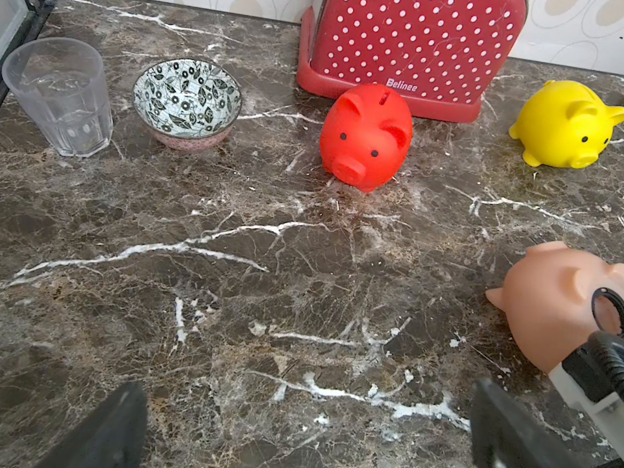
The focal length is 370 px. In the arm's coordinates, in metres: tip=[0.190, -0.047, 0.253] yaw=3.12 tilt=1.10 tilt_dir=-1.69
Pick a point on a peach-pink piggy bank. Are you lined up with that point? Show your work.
Peach-pink piggy bank: at (544, 297)
Spot straight below the gripper: (248, 454)
Offset right in the picture ≈ 0.252 m
Offset up in the picture ≈ 0.108 m
Picture right, in the arm's axes = (cos(yaw), sin(yaw)) = (cos(3.12), sin(3.12)) = (-1.000, 0.022)
Picture up, in the arm's axes = (-sin(yaw), cos(yaw)) = (-0.022, -1.000)
Move = offset right × picture right + offset up × picture up = 0.252 × (-1.000, 0.022) + 0.108 × (-0.022, -1.000) = (-0.254, -0.102) m
New position = tip + move = (0.190, -0.047) + (-0.254, -0.102) = (-0.064, -0.149) m
Distance to move = √((-0.254)² + (-0.102)²) = 0.274 m
Lined up (within 0.02 m)? 0.274 ≥ 0.02, so no
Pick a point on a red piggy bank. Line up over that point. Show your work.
Red piggy bank: at (368, 128)
Spot straight below the gripper: (248, 454)
Offset right in the picture ≈ 0.096 m
Offset up in the picture ≈ 0.262 m
Picture right, in the arm's axes = (cos(yaw), sin(yaw)) = (cos(3.12), sin(3.12)) = (-1.000, 0.022)
Picture up, in the arm's axes = (-sin(yaw), cos(yaw)) = (-0.022, -1.000)
Move = offset right × picture right + offset up × picture up = 0.096 × (-1.000, 0.022) + 0.262 × (-0.022, -1.000) = (-0.102, -0.260) m
New position = tip + move = (0.190, -0.047) + (-0.102, -0.260) = (0.088, -0.307) m
Distance to move = √((-0.102)² + (-0.260)²) = 0.279 m
Lined up before moving (within 0.02 m)? 0.279 ≥ 0.02, so no
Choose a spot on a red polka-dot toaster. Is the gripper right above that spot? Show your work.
Red polka-dot toaster: at (412, 22)
Spot straight below the gripper: (248, 454)
Offset right in the picture ≈ 0.152 m
Offset up in the picture ≈ 0.397 m
Picture right, in the arm's axes = (cos(yaw), sin(yaw)) = (cos(3.12), sin(3.12)) = (-1.000, 0.022)
Picture up, in the arm's axes = (-sin(yaw), cos(yaw)) = (-0.022, -1.000)
Move = offset right × picture right + offset up × picture up = 0.152 × (-1.000, 0.022) + 0.397 × (-0.022, -1.000) = (-0.161, -0.394) m
New position = tip + move = (0.190, -0.047) + (-0.161, -0.394) = (0.029, -0.441) m
Distance to move = √((-0.161)² + (-0.394)²) = 0.426 m
Lined up (within 0.02 m)? 0.426 ≥ 0.02, so no
